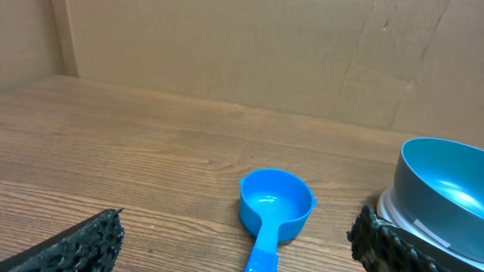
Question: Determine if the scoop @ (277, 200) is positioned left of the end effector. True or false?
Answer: False.

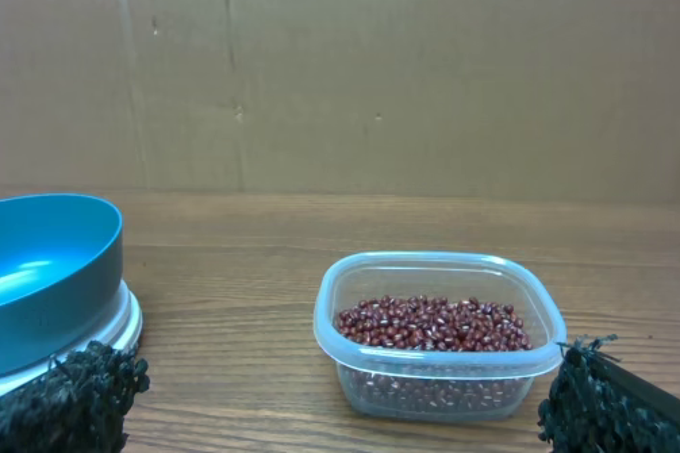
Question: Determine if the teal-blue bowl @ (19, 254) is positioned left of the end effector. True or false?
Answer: True.

